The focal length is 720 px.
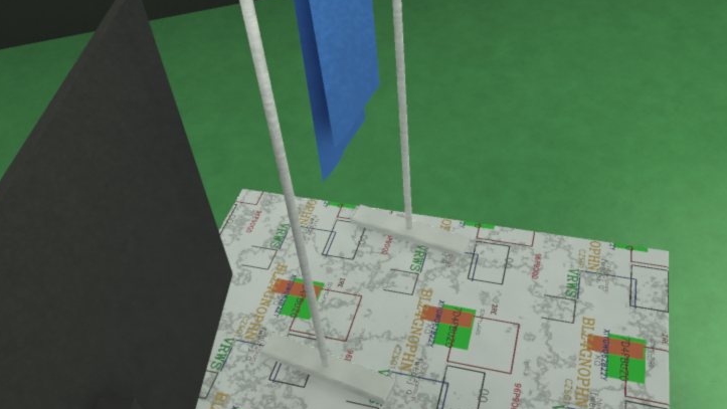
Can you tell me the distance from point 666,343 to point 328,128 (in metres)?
0.46

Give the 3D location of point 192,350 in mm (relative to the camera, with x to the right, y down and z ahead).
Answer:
(-160, 136, 668)

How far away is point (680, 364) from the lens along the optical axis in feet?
5.97

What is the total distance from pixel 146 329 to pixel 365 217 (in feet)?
1.44

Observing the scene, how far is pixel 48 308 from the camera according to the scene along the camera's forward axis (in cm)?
42.9

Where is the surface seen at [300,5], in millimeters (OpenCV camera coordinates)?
(-50, -156, 563)

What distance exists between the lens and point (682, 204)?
2.21 metres

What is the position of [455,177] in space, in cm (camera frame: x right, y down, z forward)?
(30.3, -9.0, 237.4)

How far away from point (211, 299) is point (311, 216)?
28.9 cm

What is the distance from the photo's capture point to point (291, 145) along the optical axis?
256.2cm

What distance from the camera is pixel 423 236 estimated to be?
0.93 metres

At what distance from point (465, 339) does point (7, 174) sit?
0.56m

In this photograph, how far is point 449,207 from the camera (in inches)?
89.69

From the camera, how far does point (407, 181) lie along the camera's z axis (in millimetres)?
878

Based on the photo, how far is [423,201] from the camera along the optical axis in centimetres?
230.7

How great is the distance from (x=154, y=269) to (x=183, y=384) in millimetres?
127

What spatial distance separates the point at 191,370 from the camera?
666mm
